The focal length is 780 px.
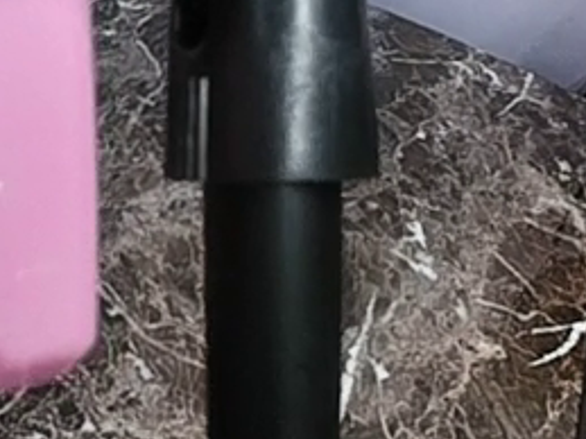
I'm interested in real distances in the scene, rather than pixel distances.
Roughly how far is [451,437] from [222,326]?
0.902 ft

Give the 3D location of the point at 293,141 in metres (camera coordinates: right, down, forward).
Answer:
(0.000, -0.008, 0.077)

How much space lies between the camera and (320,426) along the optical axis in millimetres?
83

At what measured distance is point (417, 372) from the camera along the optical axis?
35.5 centimetres

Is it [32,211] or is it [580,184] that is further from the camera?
[580,184]

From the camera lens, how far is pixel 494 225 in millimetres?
450

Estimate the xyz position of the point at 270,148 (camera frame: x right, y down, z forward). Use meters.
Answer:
(-0.002, -0.007, 0.077)

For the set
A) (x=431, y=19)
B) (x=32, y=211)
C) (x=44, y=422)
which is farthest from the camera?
(x=431, y=19)

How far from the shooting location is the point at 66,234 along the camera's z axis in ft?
0.20

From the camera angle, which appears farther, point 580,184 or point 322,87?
point 580,184

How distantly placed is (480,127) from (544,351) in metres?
0.19

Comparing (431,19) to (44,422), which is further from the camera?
(431,19)

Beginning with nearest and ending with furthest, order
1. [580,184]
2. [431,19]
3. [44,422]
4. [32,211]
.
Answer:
[32,211] → [44,422] → [580,184] → [431,19]

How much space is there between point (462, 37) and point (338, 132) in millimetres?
654

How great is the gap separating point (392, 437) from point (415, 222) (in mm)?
144

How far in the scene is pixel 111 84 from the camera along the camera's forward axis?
45.5 centimetres

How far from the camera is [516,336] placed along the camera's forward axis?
15.32 inches

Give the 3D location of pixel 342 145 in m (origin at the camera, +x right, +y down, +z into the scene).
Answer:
(0.005, -0.008, 0.079)

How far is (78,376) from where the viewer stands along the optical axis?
305mm

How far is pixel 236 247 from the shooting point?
0.08m

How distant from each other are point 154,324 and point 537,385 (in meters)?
0.19

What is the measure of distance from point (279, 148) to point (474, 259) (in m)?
0.36

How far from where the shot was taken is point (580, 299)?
421 mm
